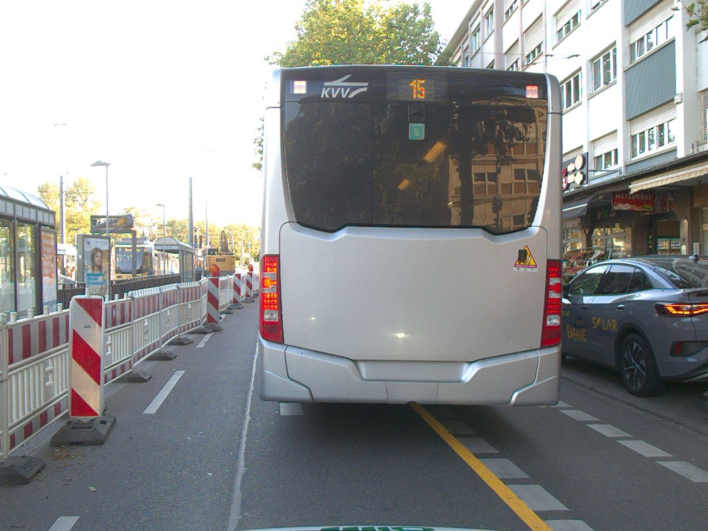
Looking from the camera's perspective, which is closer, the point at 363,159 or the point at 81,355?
the point at 363,159

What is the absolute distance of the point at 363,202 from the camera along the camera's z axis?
5686 millimetres

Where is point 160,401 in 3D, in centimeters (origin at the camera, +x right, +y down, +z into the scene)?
(-215, 144, 792)

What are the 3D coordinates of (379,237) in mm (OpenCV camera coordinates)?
(205, -212, 5701)

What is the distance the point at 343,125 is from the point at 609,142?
21151 millimetres

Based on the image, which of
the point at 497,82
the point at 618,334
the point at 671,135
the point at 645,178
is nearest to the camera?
the point at 497,82

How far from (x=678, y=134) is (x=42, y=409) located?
18.1m

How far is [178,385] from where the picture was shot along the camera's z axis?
8.91m

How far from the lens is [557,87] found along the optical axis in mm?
5817

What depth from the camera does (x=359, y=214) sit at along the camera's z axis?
5.71 metres

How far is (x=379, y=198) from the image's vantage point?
5.74m

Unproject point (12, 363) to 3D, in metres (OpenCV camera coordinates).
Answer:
(-2.53, 0.69, 5.25)

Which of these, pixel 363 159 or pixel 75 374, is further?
pixel 75 374

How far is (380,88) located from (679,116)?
1611cm

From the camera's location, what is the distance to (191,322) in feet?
48.3

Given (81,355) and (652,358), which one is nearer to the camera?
(81,355)

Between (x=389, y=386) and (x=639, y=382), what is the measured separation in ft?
13.9

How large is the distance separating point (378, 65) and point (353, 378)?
2427mm

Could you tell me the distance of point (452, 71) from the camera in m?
5.80

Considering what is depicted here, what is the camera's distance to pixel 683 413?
7560 millimetres

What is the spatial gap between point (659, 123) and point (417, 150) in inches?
687

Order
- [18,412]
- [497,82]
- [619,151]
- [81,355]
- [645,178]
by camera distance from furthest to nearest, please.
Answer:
[619,151] → [645,178] → [81,355] → [497,82] → [18,412]

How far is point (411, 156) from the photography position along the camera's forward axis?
5.71m
